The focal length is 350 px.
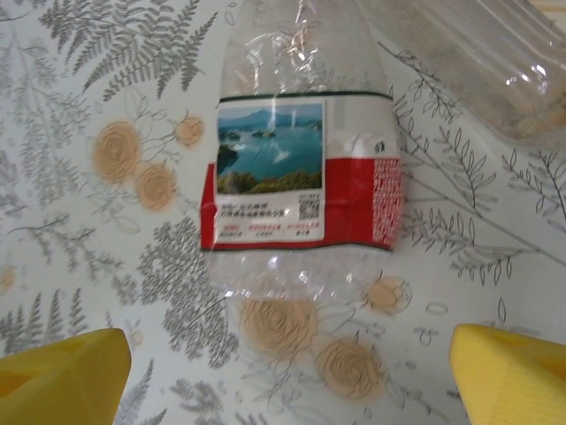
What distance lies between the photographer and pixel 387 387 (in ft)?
0.502

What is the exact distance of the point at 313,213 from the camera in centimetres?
14.1

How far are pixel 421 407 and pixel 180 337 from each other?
12.7 cm

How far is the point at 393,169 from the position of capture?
136 mm

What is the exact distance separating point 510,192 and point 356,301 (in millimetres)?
80

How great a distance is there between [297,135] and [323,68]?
1.04 inches

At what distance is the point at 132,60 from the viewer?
0.223 meters

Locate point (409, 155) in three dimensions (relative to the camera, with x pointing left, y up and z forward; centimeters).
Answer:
(-5.7, 2.6, 15.7)

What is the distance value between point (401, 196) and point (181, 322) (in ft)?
0.449

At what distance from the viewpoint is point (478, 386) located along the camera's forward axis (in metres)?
0.083

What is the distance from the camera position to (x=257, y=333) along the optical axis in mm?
177

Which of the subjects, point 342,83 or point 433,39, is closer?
point 342,83

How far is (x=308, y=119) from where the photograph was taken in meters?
0.132

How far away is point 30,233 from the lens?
24.4 cm

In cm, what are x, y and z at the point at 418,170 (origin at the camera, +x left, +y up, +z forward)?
(-6.0, 1.9, 15.6)

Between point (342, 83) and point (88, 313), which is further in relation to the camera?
point (88, 313)

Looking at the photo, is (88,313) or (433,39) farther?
(88,313)

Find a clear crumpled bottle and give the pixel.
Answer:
(301, 177)
